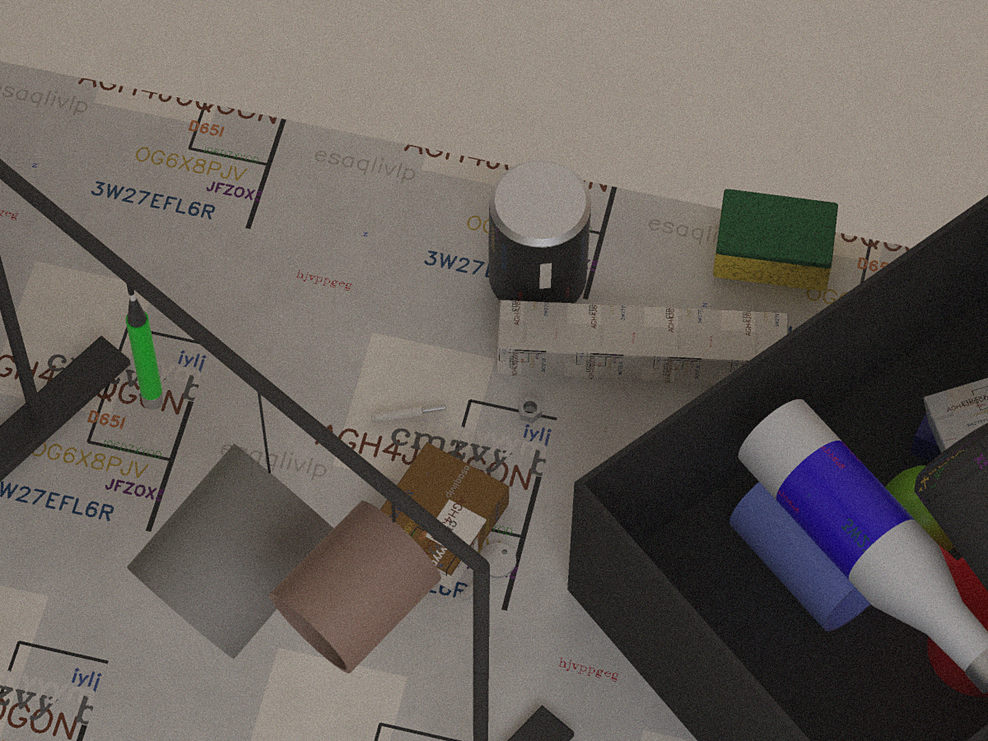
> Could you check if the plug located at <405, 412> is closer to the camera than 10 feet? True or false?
true
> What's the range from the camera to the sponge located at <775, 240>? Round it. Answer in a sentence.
The range from the camera to the sponge located at <775, 240> is 7 feet.
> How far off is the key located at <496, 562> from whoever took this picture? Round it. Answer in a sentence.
In camera coordinates, the key located at <496, 562> has a depth of 7 feet.
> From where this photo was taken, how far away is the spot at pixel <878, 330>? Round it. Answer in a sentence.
From where the picture was taken, the spot at pixel <878, 330> is about 7 feet away.
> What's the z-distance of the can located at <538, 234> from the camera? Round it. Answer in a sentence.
From the lens, the can located at <538, 234> is about 7 feet away.
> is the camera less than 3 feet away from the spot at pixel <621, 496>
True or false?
false
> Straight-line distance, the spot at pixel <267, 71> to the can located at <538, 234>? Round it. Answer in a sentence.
In the real scene, the spot at pixel <267, 71> and the can located at <538, 234> are separated by 4 feet, point to point.
